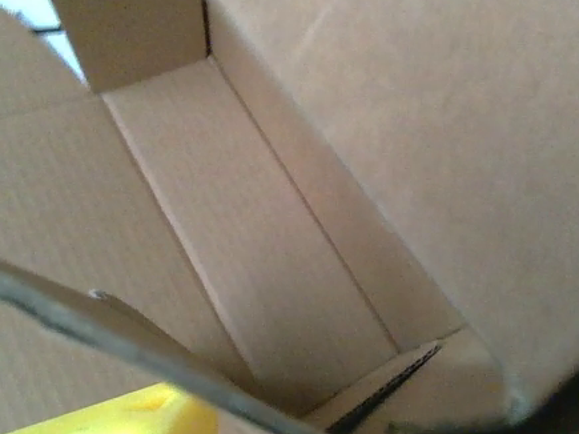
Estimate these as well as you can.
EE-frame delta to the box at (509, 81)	right 1.6 centimetres, up 6.0 centimetres and back 1.5 centimetres
